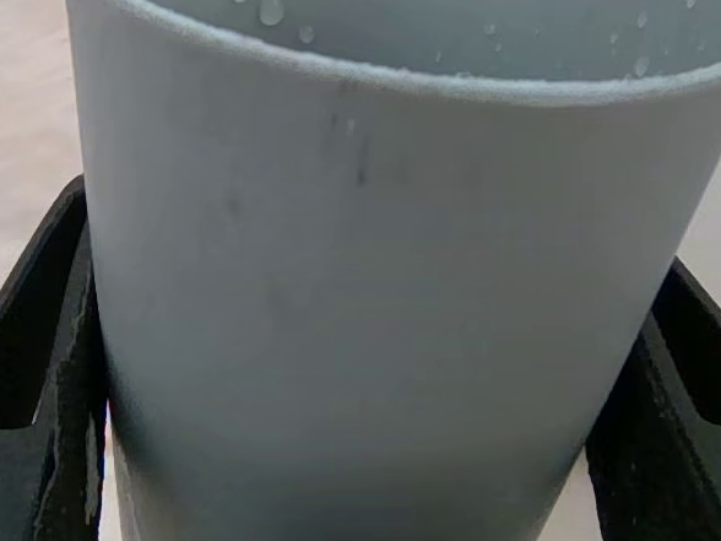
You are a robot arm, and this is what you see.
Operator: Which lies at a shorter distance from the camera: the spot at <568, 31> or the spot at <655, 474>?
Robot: spot at <655, 474>
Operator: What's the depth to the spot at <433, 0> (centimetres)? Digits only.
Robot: 12.1
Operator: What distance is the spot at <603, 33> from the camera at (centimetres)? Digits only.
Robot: 11.3
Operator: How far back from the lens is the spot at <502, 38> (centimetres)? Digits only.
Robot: 12.4
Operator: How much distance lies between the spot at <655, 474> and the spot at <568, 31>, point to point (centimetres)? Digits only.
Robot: 6.2
